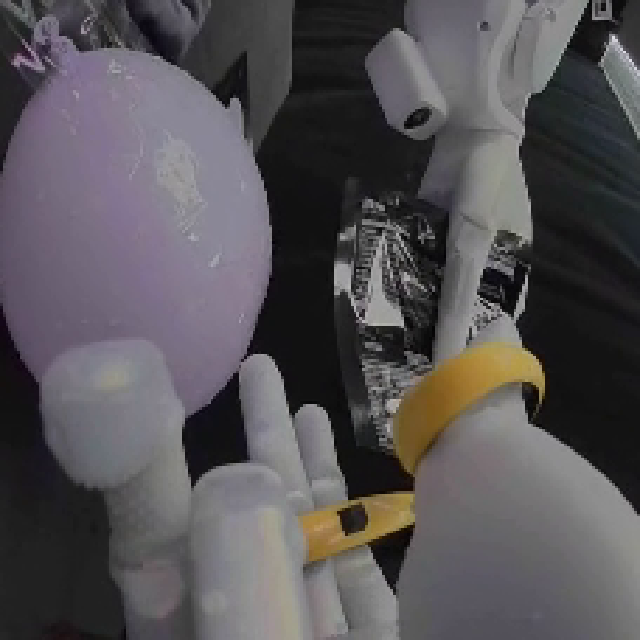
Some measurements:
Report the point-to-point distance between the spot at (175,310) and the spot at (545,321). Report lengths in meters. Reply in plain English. approx 1.030m
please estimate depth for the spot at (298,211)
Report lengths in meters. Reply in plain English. That's 1.087m.
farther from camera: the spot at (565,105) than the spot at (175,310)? Yes.
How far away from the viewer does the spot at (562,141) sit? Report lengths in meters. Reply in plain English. I'd say 1.455m.
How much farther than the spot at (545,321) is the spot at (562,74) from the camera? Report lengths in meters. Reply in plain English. That's about 0.977m.
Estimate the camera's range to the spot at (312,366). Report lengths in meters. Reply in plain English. Maybe 0.843m.
